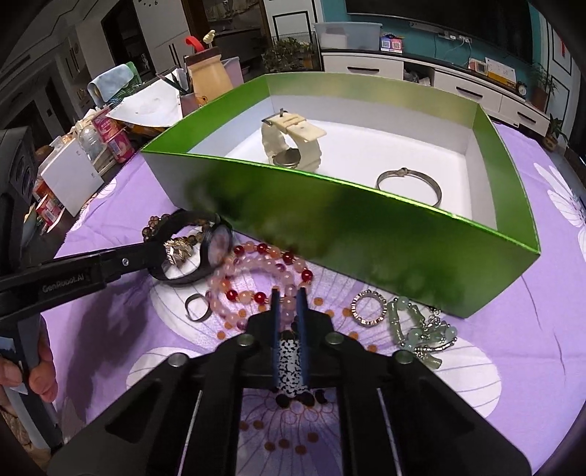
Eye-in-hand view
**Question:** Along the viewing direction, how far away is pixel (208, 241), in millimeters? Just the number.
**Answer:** 140

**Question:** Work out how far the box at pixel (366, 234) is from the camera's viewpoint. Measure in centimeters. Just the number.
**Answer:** 9.9

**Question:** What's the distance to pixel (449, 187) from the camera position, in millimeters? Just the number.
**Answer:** 169

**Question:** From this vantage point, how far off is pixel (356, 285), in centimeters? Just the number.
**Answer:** 13.5

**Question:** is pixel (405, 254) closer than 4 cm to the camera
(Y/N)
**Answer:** N.

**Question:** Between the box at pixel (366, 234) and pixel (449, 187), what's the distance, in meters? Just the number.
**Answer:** 0.143

